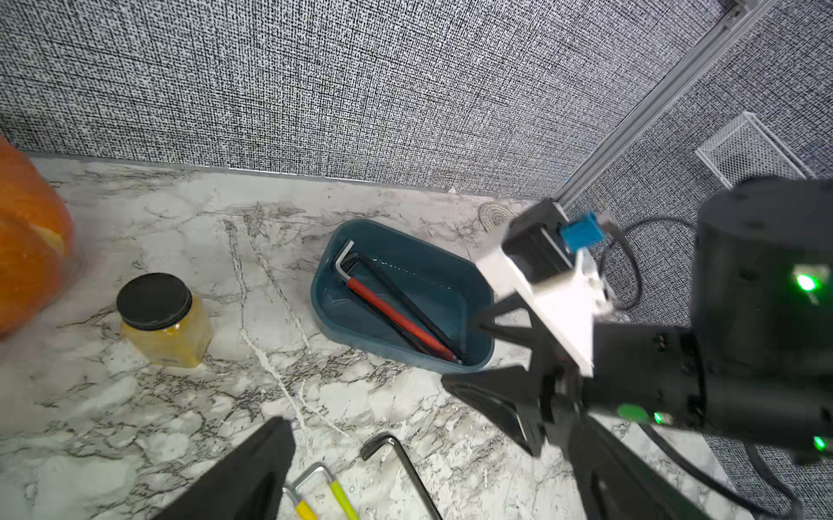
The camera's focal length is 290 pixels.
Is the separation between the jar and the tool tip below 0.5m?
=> Yes.
